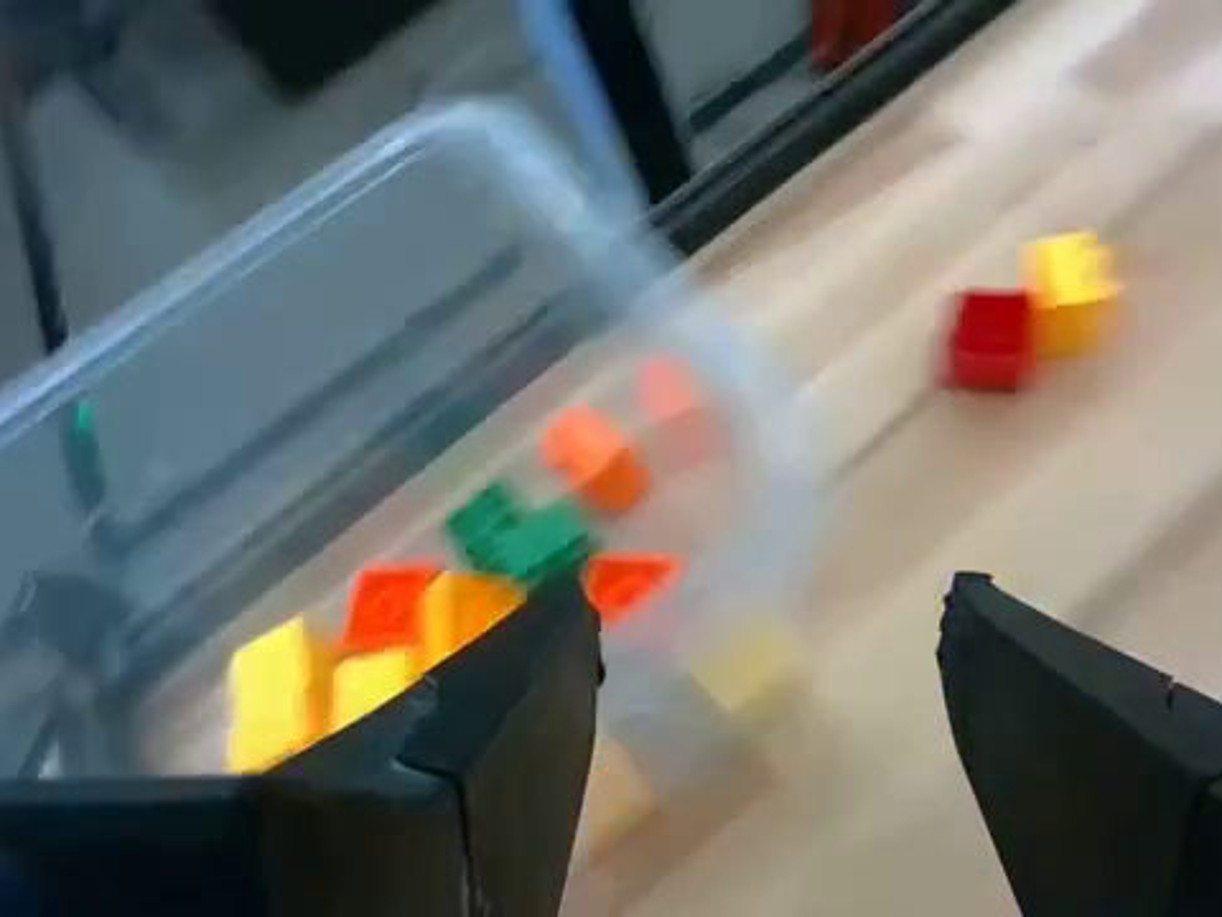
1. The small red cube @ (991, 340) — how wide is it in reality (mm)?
Side to side, the width of the small red cube @ (991, 340) is about 29 millimeters.
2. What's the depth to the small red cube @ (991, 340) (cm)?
From where the picture was taken, the small red cube @ (991, 340) is about 30.0 centimeters away.
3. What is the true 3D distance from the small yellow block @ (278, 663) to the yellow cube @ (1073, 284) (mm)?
Straight-line distance, the small yellow block @ (278, 663) to the yellow cube @ (1073, 284): 319 millimeters.
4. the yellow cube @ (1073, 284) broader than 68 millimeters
Nope.
